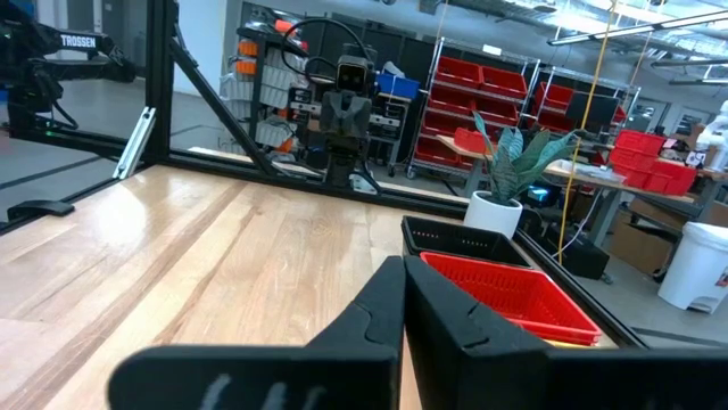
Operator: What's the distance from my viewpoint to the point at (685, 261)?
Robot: about 260.5 cm
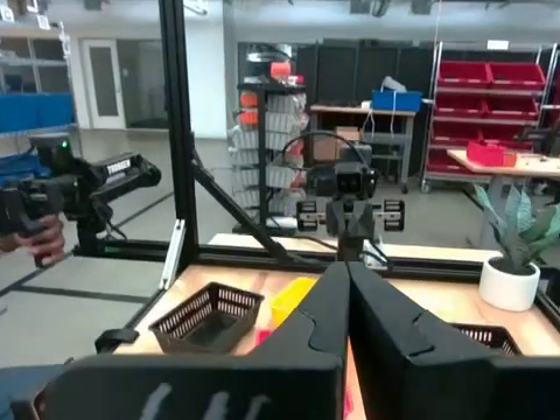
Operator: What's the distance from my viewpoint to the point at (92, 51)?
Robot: about 468.6 cm
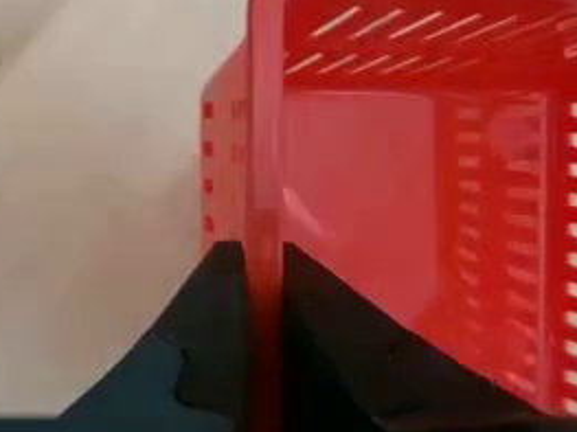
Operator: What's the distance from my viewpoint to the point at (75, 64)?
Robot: about 22.0 cm
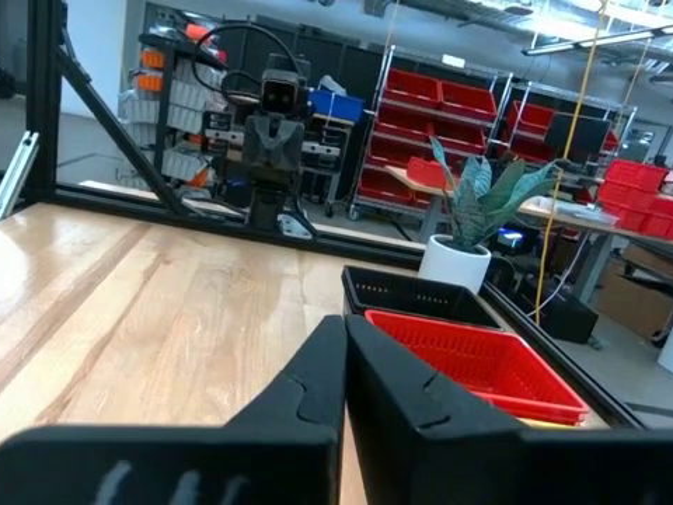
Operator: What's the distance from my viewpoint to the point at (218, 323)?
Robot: about 46.4 cm
